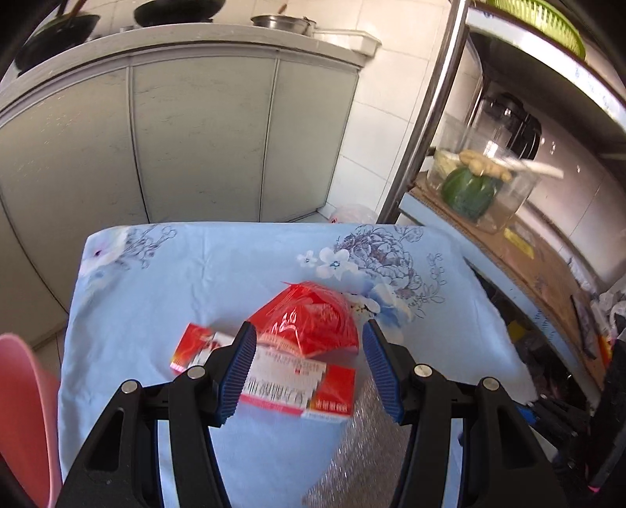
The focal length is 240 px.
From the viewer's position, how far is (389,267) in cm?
29.2

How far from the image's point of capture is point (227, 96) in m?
0.481

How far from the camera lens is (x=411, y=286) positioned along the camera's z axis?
27.8 centimetres

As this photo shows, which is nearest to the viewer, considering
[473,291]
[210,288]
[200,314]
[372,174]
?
[200,314]

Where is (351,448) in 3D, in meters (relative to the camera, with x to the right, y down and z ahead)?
(0.028, 0.128, 0.131)

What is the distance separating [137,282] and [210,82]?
1.694 feet

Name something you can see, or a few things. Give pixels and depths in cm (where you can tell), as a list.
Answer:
- blue floral cloth (164, 274): 21.6 cm
- pink tub (20, 391)
- crumpled red plastic bag (309, 321): 15.7 cm

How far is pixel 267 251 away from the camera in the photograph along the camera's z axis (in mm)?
264

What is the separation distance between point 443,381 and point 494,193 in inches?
15.69

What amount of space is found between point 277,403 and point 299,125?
0.802 meters

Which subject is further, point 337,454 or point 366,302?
point 366,302

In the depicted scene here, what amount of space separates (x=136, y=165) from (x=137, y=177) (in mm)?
33

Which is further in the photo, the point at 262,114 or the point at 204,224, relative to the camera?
the point at 262,114

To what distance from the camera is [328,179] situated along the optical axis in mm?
1034

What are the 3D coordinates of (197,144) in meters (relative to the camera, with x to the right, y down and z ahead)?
(-0.299, -0.317, 0.526)

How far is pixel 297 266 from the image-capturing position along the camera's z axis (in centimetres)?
26.2

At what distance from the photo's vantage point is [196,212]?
26.35 inches

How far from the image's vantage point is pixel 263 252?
0.262 metres
